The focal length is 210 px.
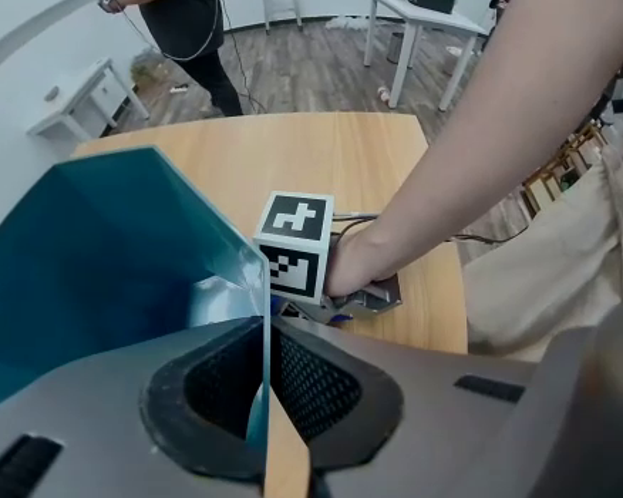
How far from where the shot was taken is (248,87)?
5.589 ft

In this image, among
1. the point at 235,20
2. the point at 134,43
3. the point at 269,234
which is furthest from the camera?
the point at 235,20

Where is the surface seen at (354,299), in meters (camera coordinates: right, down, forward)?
(0.046, 0.054, 0.234)

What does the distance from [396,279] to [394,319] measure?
0.535 ft

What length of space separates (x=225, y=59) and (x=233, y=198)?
2.874 meters

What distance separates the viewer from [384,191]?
442mm

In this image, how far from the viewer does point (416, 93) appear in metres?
1.701

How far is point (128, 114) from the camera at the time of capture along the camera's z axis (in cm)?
160.5

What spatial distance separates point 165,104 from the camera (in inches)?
64.92

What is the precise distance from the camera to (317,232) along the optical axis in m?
0.176

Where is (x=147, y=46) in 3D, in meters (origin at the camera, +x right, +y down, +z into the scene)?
(-2.196, -2.842, 1.621)

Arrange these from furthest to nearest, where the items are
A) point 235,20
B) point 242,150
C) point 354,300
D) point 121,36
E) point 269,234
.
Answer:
point 235,20, point 121,36, point 242,150, point 354,300, point 269,234

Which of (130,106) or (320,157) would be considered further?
(130,106)

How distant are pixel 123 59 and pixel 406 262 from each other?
3.462 meters

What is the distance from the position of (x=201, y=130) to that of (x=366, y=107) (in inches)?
64.36

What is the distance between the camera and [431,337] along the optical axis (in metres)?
0.364

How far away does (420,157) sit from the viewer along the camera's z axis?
47.4cm

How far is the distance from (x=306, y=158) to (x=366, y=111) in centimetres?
155.4

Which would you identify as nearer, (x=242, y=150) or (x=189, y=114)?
(x=242, y=150)

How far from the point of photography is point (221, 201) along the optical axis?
41.6 cm

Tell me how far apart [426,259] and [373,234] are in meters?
0.265

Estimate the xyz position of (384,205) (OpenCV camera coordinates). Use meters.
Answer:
(0.150, -0.084, 0.432)
